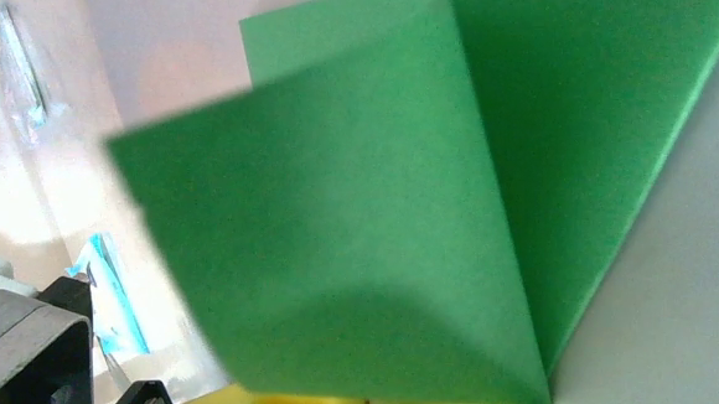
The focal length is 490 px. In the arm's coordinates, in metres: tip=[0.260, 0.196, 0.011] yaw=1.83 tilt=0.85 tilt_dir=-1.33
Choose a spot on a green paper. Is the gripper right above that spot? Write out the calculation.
Green paper: at (325, 213)
Spot straight below the gripper: (379, 356)
Error right in the picture ≈ 0.010 m (as if seen from straight overhead; perspective puts the point's pixel left of the landing spot)
Error up in the picture ≈ 0.043 m
Picture right, in the arm's axes = (cos(yaw), sin(yaw)) = (cos(1.83), sin(1.83)) = (-0.256, 0.967)
Picture up, in the arm's axes = (-sin(yaw), cos(yaw)) = (-0.967, -0.256)
Move = error right × picture right + error up × picture up = 0.010 × (-0.256, 0.967) + 0.043 × (-0.967, -0.256) = (-0.044, -0.001) m
Goal = tip + move = (0.260, 0.196) + (-0.044, -0.001) = (0.216, 0.195) m
Distance to move = √((-0.044)² + (-0.001)²) = 0.044 m
Lined up (within 0.02 m)? 0.044 ≥ 0.02, so no
